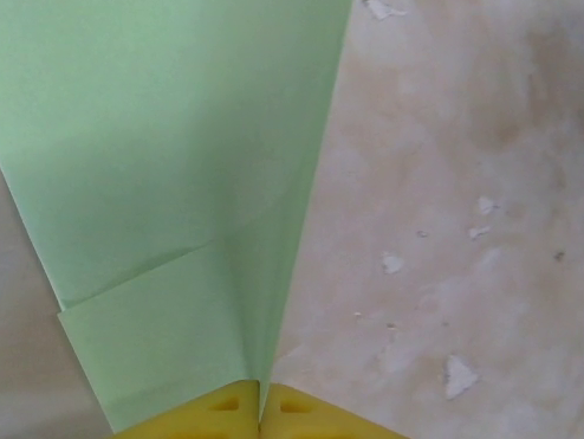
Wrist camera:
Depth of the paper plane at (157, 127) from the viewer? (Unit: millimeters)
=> 104 mm
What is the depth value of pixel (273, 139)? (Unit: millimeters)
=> 121 mm
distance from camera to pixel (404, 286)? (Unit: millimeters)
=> 139 mm
